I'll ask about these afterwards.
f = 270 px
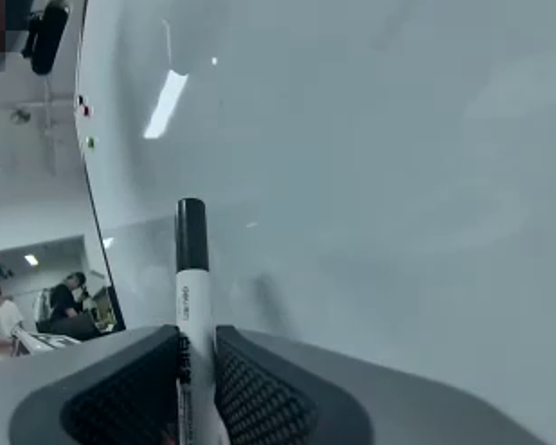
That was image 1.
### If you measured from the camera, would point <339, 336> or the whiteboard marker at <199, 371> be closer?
The whiteboard marker at <199, 371>

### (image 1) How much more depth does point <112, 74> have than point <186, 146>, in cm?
~11.2 cm

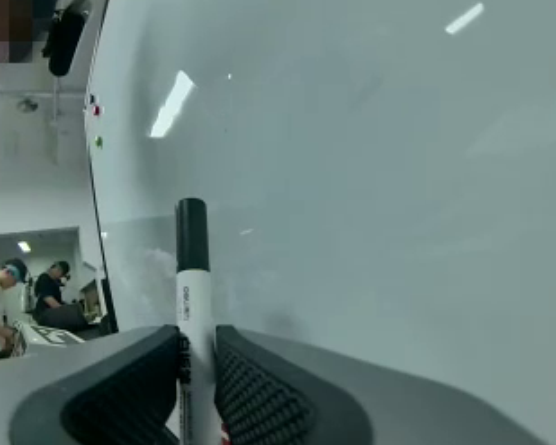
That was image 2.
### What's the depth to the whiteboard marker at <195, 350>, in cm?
~11.3 cm

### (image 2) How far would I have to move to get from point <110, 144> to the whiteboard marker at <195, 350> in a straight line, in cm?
~53.4 cm

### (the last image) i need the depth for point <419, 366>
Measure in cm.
~12.6 cm

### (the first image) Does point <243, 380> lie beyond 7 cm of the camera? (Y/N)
Y

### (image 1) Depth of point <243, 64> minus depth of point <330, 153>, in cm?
~2.4 cm

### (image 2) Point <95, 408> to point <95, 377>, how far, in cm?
~0.9 cm

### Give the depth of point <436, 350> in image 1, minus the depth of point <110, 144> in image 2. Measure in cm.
-37.3 cm

